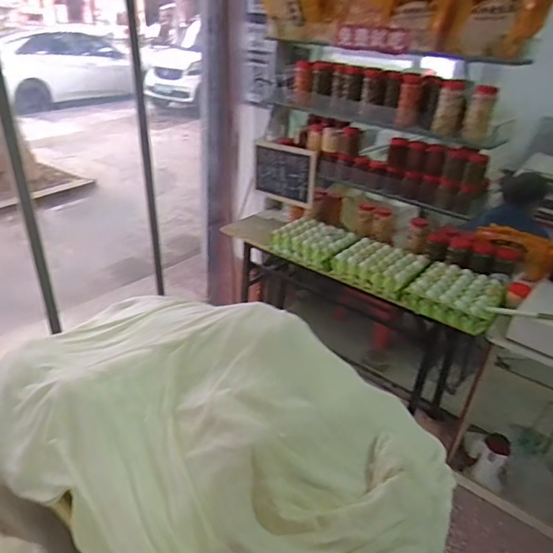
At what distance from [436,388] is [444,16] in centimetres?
153.7

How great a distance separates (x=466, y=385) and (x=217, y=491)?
1805mm

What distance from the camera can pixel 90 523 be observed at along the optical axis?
61.8cm

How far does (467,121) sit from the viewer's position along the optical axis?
5.376ft

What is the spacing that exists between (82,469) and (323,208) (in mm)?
1599

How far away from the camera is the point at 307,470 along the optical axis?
655mm

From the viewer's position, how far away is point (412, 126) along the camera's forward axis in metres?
1.61

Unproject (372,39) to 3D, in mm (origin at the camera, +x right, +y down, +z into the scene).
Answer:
(334, -830, 1672)

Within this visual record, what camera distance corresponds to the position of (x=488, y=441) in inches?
73.20

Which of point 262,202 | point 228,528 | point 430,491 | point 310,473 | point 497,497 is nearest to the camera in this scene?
point 228,528

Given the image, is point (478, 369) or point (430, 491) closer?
point (430, 491)

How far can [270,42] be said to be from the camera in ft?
6.58

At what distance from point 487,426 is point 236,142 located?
178.1cm

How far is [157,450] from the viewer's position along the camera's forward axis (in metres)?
0.64

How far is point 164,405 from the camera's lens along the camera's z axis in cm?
68.1

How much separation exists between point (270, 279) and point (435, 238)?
0.83 m

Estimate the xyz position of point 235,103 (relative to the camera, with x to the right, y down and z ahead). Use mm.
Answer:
(-192, -801, 2193)

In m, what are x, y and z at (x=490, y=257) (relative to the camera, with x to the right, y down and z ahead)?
(0.773, -0.069, 1.718)

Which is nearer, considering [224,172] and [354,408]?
[354,408]

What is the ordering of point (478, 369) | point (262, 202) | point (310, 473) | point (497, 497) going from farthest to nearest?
point (262, 202) → point (478, 369) → point (497, 497) → point (310, 473)

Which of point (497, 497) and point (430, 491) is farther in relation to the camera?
point (497, 497)

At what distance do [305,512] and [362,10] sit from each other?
1646 millimetres

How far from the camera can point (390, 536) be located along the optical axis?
64.2cm
